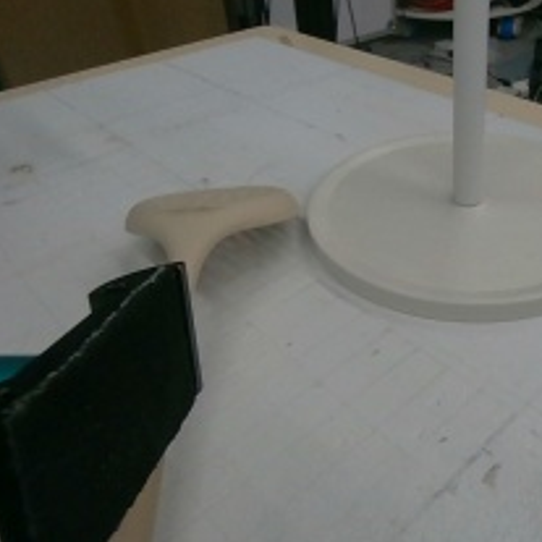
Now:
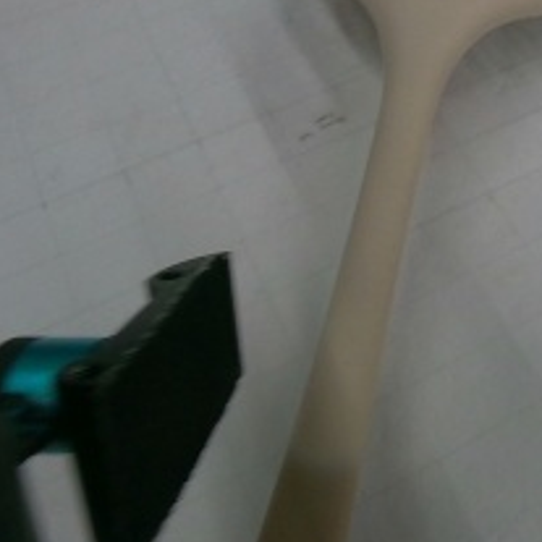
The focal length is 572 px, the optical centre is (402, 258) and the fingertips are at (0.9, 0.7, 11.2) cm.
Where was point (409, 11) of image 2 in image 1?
[183, 239]
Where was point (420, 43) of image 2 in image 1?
[190, 252]
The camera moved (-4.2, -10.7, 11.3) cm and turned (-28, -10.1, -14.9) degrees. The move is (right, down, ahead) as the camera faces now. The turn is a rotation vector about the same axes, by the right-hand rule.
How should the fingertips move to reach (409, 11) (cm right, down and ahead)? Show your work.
Match in image 1: (183, 239)
Lens distortion: small
With the camera's turn undone = (183, 239) rotated by (28, 10.1, 14.9) degrees = (319, -112)
Parallax in y = -112 - 11 = -123 px
Pixels from centre = -112 - 258 = -370 px
Depth = (focal length * move down - pixels from centre * move ahead) / parallax = (572 * (-10.7) - (-370) * 11.3) / (-123) = (-6120.4 - (-4181)) / (-123) = -1939.4 / (-123) = 15.8 cm
Right of the camera = (x - centre x) * depth / focal length = (409 - 402) * 15.8 / 572 = 0.2 cm
Down from the camera = (y - centre y) * depth / focal length = (11 - 258) * 15.8 / 572 = -6.8 cm
Offset = (right, down, depth) - fingertips = (0.2, -6.8, 15.8) - (0.9, 0.7, 11.2) = (-0.7, -7.5, 4.6) cm
Between the fingers? no
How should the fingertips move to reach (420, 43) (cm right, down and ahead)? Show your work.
Match in image 1: (190, 252)
Lens distortion: small
With the camera's turn undone = (190, 252) rotated by (28, 10.1, 14.9) degrees = (324, -94)
Parallax in y = -94 - 43 = -137 px
Pixels from centre = -94 - 258 = -352 px
Depth = (focal length * move down - pixels from centre * move ahead) / parallax = (572 * (-10.7) - (-352) * 11.3) / (-137) = (-6120.4 - (-3977.6)) / (-137) = -2142.8 / (-137) = 15.6 cm
Right of the camera = (x - centre x) * depth / focal length = (420 - 402) * 15.6 / 572 = 0.5 cm
Down from the camera = (y - centre y) * depth / focal length = (43 - 258) * 15.6 / 572 = -5.9 cm
Offset = (right, down, depth) - fingertips = (0.5, -5.9, 15.6) - (0.9, 0.7, 11.2) = (-0.4, -6.6, 4.4) cm
Between the fingers? no
